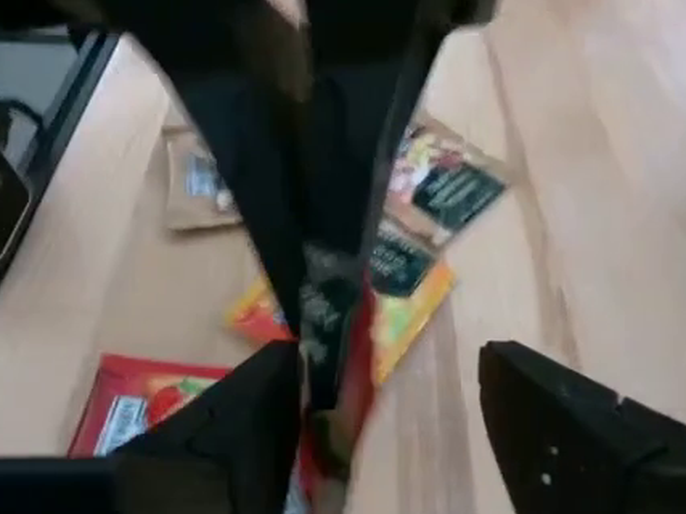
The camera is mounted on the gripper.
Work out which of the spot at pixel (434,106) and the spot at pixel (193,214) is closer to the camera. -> The spot at pixel (193,214)
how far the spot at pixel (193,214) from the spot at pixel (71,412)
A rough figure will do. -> Approx. 9 cm
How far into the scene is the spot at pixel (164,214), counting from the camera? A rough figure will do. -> Approx. 24 cm
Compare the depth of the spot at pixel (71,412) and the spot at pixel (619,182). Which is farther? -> The spot at pixel (619,182)
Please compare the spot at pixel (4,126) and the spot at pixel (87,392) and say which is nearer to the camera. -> The spot at pixel (87,392)
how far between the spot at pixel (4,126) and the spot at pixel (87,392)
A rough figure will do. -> Approx. 13 cm
